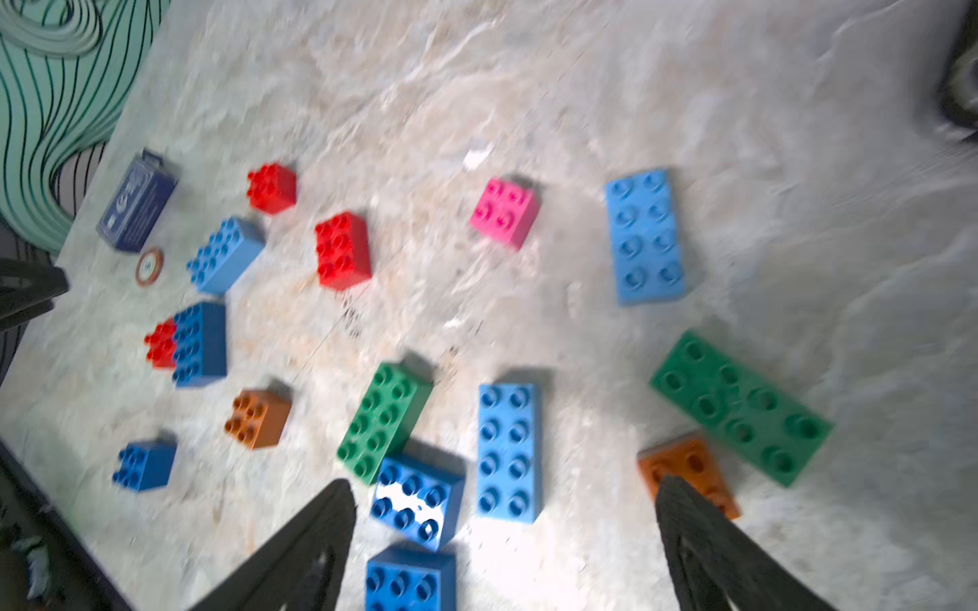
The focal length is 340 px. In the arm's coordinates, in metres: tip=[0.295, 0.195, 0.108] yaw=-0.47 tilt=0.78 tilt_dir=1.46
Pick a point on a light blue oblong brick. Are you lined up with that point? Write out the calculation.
Light blue oblong brick: at (508, 453)
Going straight down, the gripper lands at: (558, 449)
Offset right in the image ≈ -0.023 m
Offset up in the image ≈ -0.001 m
Image right, in the arm's axes = (cos(yaw), sin(yaw)) = (cos(-0.47), sin(-0.47)) = (0.892, -0.453)
Image up, in the arm's axes = (-sin(yaw), cos(yaw)) = (0.453, 0.892)
Move = offset right × image right + offset up × image up = -0.023 × (0.892, -0.453) + (-0.001) × (0.453, 0.892) = (-0.021, 0.010) m
New position = tip + move = (0.295, 0.195) + (-0.021, 0.010) = (0.274, 0.205) m
Distance to move = √((-0.021)² + 0.010²) = 0.023 m
Lined up (within 0.02 m)? 0.023 ≥ 0.02, so no
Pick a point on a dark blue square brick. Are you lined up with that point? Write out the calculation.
Dark blue square brick: at (414, 497)
Going straight down, the gripper lands at: (558, 449)
Offset right in the image ≈ -0.079 m
Offset up in the image ≈ -0.026 m
Image right, in the arm's axes = (cos(yaw), sin(yaw)) = (cos(-0.47), sin(-0.47)) = (0.892, -0.453)
Image up, in the arm's axes = (-sin(yaw), cos(yaw)) = (0.453, 0.892)
Move = offset right × image right + offset up × image up = -0.079 × (0.892, -0.453) + (-0.026) × (0.453, 0.892) = (-0.082, 0.013) m
New position = tip + move = (0.295, 0.195) + (-0.082, 0.013) = (0.213, 0.208) m
Distance to move = √((-0.082)² + 0.013²) = 0.083 m
Lined up (within 0.02 m)? 0.083 ≥ 0.02, so no
